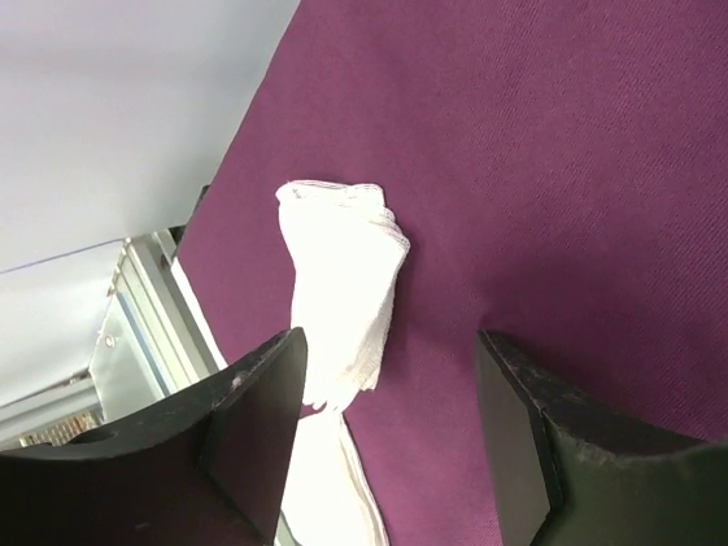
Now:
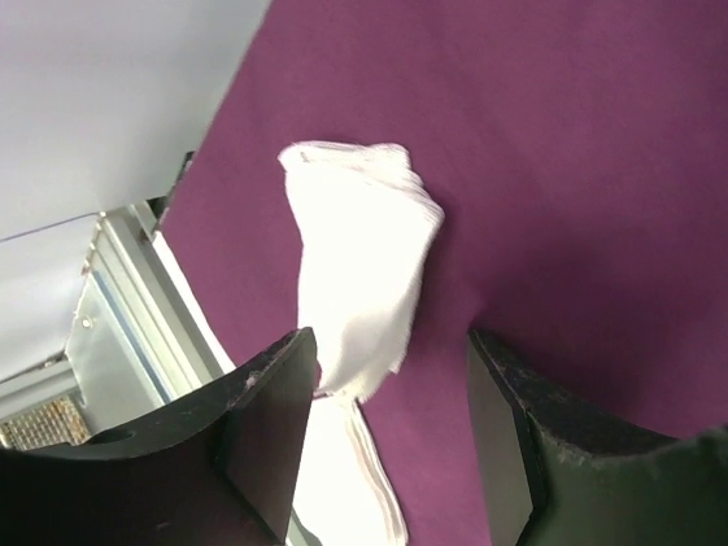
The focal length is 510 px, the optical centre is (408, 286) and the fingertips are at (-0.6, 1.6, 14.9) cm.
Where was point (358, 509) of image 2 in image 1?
[344, 521]
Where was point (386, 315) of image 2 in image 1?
[361, 336]
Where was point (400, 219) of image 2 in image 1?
[373, 250]
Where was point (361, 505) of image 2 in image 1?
[346, 517]
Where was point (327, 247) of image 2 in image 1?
[313, 273]
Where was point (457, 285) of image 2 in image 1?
[423, 310]
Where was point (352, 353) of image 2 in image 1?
[332, 370]
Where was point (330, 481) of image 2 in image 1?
[319, 494]
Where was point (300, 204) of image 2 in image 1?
[292, 235]
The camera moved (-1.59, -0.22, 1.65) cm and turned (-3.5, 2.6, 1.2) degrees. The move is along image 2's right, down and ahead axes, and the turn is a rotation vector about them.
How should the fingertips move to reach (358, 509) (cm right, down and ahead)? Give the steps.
Match in image 1: (344, 521)
Lens distortion: small
Without the rotation = (344, 521) rotated by (3.5, -2.6, -1.2) degrees = (327, 487)
Shift in x = 327 - 358 = -31 px
Pixels from centre = 327 - 408 = -81 px
Depth = (focal length * move right - pixels from centre * move ahead) / shift = (510 * (-1.59) - (-81) * 1.65) / (-31) = (-810.9 - (-133.65)) / (-31) = -677.25 / (-31) = 21.8 cm
Right of the camera = (x - centre x) * depth / focal length = (358 - 408) * 21.8 / 510 = -2.1 cm
Down from the camera = (y - centre y) * depth / focal length = (509 - 286) * 21.8 / 510 = 9.5 cm
From the fingertips = (right, down, depth) - fingertips = (-2.1, 9.5, 21.8) - (-0.6, 1.6, 14.9) = (-1.5, 7.9, 6.9) cm
Would closing now pinch that exact spot? no
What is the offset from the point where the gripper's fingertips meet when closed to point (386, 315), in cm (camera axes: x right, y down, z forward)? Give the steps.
Match in image 1: (361, 336)
Lens distortion: small
Without the rotation = (361, 336) rotated by (3.5, -2.6, -1.2) degrees = (339, 306)
Shift in x = 339 - 386 = -47 px
Pixels from centre = 339 - 408 = -69 px
Depth = (focal length * move right - pixels from centre * move ahead) / shift = (510 * (-1.59) - (-69) * 1.65) / (-47) = (-810.9 - (-113.85)) / (-47) = -697.05 / (-47) = 14.8 cm
Right of the camera = (x - centre x) * depth / focal length = (386 - 408) * 14.8 / 510 = -0.6 cm
Down from the camera = (y - centre y) * depth / focal length = (315 - 286) * 14.8 / 510 = 0.8 cm
From the fingertips = (right, down, depth) - fingertips = (-0.6, 0.8, 14.8) - (-0.6, 1.6, 14.9) = (0.0, -0.8, -0.1) cm
Would closing now pinch that exact spot? yes
